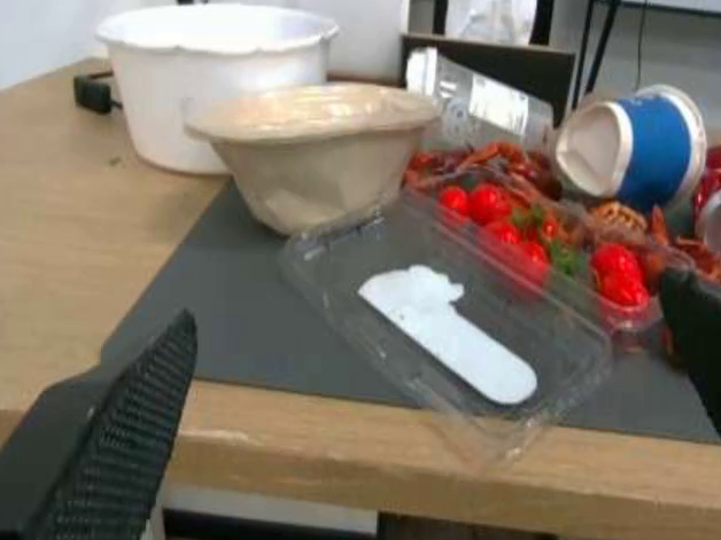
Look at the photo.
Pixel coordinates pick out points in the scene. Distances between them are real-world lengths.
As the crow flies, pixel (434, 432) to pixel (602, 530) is 3.1 in.
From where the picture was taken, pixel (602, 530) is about 9.3 in away.
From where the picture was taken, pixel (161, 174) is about 19.3 in away.
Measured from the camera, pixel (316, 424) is 10.1 in away.
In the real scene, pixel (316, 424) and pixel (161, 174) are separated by 11.9 in, point to point.
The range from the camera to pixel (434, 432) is 10.1 in.
